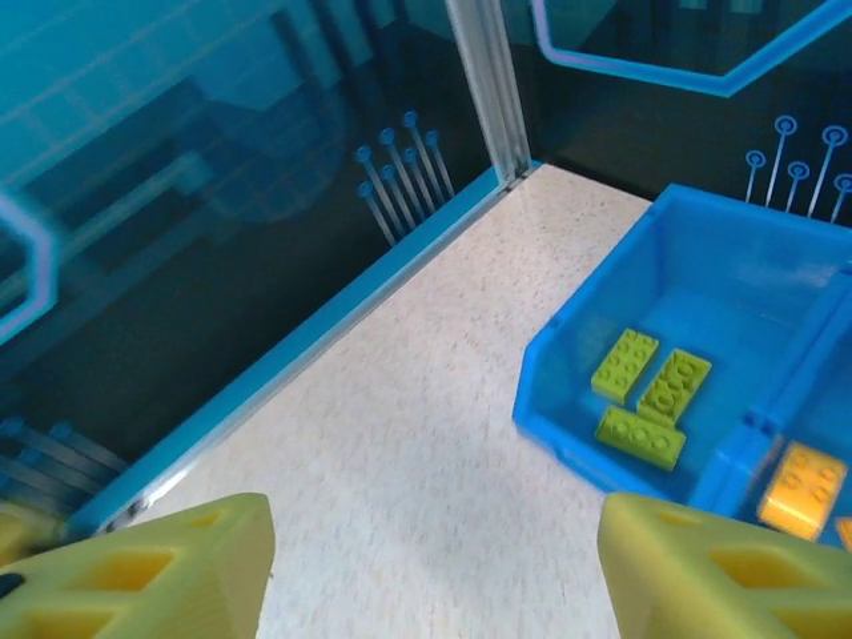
If the orange lego seen at x=803, y=491 stays put, which way does the lime green lego seen at x=617, y=376 go to reach it, right or left? right
In the displayed image, does the lime green lego seen at x=617, y=376 lie down or up relative to the orange lego seen at x=803, y=491? up
